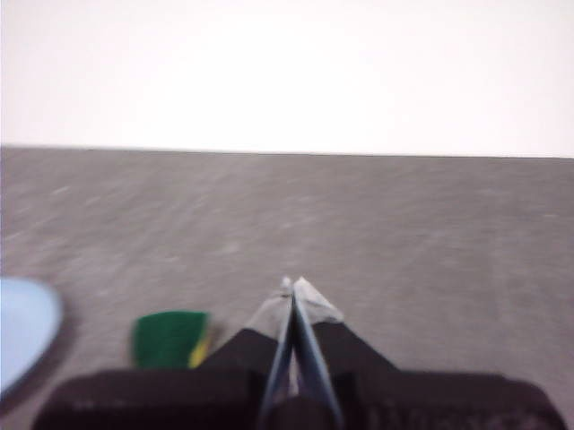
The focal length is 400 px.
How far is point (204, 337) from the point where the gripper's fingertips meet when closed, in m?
0.27

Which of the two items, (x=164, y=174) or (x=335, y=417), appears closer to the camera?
(x=335, y=417)

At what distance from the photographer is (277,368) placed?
91 millimetres

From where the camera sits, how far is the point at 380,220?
579mm

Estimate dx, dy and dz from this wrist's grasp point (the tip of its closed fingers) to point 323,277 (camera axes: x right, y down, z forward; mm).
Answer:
(34, 49, 340)

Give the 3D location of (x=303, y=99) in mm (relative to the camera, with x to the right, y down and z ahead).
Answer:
(18, -214, 756)

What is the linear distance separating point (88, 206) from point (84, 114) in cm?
29.0

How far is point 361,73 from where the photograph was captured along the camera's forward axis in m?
0.72

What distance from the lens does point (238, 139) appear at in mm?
813

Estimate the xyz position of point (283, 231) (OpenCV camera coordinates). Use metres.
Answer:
(-0.014, 0.025, 0.561)

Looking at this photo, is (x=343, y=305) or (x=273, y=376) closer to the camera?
(x=273, y=376)

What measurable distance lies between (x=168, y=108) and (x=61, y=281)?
432 mm

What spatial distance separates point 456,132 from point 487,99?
0.237 feet

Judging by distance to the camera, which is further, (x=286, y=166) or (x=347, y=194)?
(x=286, y=166)

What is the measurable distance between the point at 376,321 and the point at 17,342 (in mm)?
352

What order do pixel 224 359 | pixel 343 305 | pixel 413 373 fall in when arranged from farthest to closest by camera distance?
pixel 343 305, pixel 224 359, pixel 413 373

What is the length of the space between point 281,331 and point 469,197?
603 millimetres

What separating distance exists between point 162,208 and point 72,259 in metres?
0.15

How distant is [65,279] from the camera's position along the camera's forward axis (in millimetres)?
485

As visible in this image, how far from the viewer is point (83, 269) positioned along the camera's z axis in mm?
502

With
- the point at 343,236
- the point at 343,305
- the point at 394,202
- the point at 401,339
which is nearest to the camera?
the point at 401,339

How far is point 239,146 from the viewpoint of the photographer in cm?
82.1

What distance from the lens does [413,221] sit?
57.3 cm

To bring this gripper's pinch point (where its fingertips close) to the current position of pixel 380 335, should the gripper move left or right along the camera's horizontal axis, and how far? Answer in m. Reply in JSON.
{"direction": "right", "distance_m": 0.084}

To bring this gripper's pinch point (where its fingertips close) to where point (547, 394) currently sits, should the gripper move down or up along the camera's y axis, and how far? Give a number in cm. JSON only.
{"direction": "down", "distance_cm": 12.3}

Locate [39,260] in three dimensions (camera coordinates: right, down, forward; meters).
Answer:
(-0.326, 0.060, 0.520)

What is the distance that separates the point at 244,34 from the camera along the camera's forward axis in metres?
0.72
